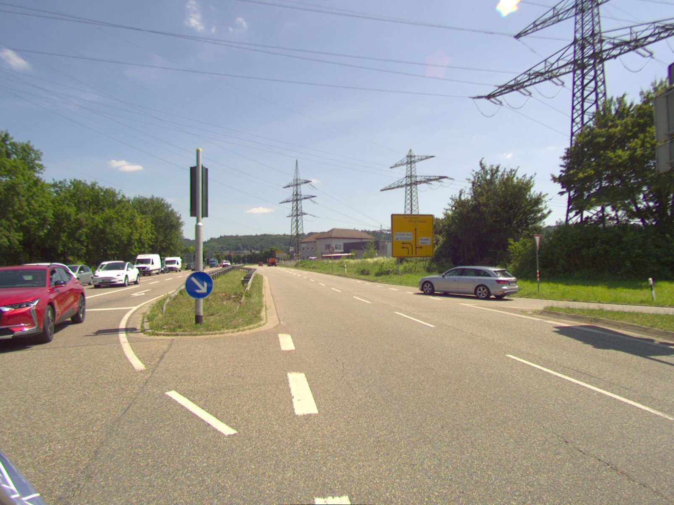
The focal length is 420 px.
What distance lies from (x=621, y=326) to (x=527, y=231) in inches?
954

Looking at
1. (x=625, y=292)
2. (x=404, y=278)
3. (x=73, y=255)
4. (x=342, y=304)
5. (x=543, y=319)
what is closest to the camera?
(x=543, y=319)

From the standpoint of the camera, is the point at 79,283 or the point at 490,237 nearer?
the point at 79,283

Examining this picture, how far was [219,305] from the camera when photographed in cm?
1278

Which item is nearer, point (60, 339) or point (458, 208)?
point (60, 339)

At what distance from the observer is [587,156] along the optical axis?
2729 centimetres

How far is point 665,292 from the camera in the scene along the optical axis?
1870 centimetres

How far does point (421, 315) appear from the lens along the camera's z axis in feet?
39.4

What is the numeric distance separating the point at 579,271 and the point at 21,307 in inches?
1029

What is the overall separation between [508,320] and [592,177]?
19.1 metres

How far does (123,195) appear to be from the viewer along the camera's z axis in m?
47.6

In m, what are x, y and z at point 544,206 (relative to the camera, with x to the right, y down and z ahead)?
(17.38, -3.76, 35.49)

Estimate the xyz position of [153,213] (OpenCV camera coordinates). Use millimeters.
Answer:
(-33897, -6946, 77248)

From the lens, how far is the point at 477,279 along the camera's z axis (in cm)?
1868

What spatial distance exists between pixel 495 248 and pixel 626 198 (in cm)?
1362

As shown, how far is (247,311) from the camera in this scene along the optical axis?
1155cm

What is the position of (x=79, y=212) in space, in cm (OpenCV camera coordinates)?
(-3070, -460, 4955)

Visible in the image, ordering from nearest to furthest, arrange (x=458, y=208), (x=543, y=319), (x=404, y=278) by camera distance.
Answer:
(x=543, y=319), (x=404, y=278), (x=458, y=208)

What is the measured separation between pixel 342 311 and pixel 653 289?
13603mm

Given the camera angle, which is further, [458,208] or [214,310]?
[458,208]

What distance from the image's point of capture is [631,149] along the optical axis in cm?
2549

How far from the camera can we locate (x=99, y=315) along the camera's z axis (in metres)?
11.7

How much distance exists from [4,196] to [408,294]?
28450mm
